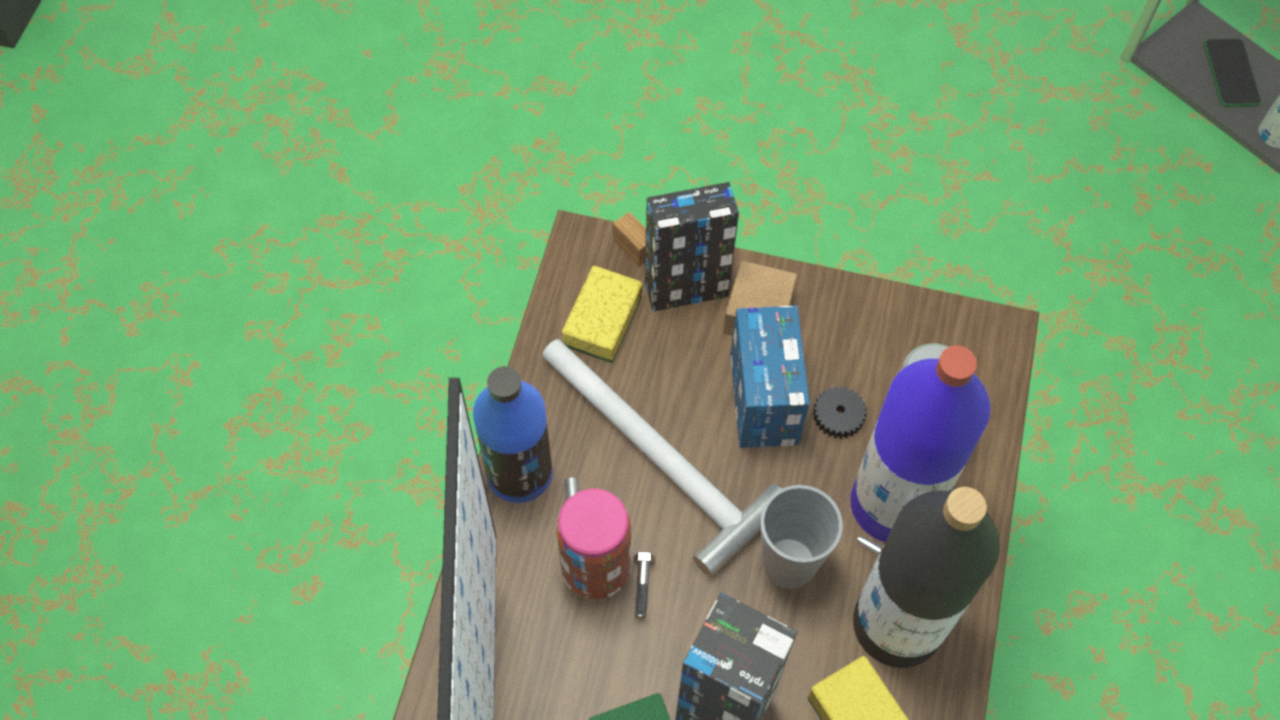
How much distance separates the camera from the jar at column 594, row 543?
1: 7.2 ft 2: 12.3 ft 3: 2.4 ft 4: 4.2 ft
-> 4
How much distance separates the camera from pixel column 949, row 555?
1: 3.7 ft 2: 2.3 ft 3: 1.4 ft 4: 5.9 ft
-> 1
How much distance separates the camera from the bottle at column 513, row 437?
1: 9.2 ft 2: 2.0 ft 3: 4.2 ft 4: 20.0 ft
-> 3
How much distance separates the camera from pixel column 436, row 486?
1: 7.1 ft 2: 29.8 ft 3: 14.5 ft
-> 1
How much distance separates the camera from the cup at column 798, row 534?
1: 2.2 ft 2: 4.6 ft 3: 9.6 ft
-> 2
